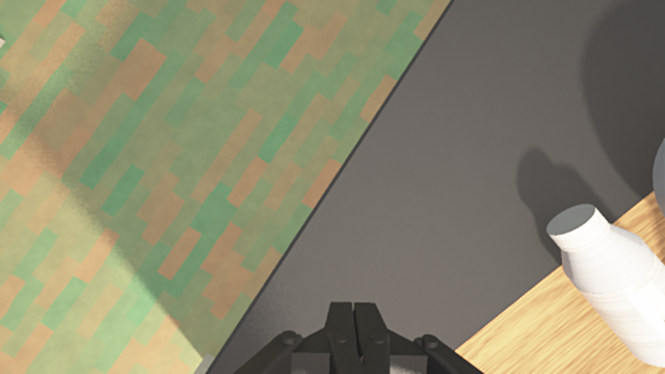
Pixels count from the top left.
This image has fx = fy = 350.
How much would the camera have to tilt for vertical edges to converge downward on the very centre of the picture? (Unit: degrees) 4 deg
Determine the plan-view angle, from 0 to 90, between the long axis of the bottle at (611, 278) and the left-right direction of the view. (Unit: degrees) 49 deg
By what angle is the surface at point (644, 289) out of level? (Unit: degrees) 13 deg
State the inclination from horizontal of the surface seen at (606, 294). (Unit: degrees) 58 deg
